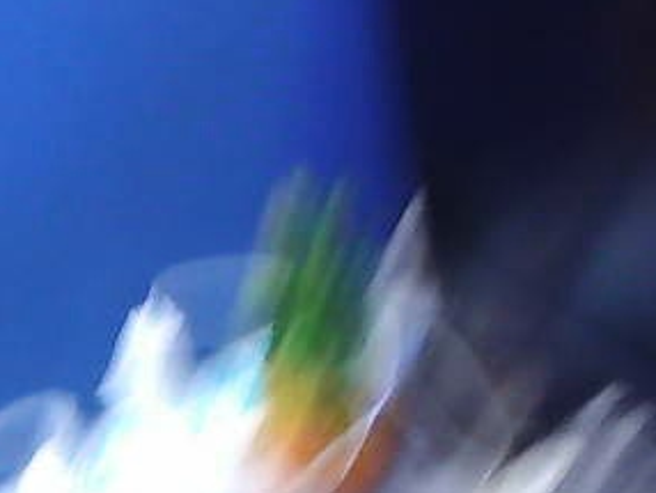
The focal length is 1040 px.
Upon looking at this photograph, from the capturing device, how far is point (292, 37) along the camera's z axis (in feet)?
2.685

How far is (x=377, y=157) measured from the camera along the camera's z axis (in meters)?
0.905

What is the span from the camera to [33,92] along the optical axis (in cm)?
71.7

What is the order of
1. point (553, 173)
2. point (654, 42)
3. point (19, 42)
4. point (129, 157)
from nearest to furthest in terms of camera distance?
1. point (654, 42)
2. point (553, 173)
3. point (19, 42)
4. point (129, 157)

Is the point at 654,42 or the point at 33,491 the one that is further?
the point at 33,491

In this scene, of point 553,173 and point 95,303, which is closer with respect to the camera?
point 553,173

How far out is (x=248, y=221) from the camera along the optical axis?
852 mm

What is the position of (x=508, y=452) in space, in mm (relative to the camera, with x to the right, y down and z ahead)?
(129, 148, 743)

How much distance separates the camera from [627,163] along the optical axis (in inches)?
17.94

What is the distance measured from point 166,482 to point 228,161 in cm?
25.5

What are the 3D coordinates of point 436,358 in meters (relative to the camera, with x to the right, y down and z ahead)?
(0.075, 0.078, 0.719)

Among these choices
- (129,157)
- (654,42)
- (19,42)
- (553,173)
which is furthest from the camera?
(129,157)

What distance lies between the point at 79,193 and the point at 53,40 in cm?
11.1

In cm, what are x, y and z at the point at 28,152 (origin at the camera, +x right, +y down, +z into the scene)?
(-20.9, -6.5, 72.9)

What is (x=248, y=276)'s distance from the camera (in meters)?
0.871

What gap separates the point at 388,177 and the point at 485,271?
1.159 feet

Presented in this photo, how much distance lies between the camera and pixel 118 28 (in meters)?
0.737

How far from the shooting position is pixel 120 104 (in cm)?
75.6

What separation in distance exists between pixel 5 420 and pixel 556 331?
1.471 ft

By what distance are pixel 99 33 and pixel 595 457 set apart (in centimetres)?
45.2

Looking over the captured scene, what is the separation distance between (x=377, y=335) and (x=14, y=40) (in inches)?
12.28

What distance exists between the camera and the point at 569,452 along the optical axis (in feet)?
2.393

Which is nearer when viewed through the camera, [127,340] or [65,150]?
[65,150]
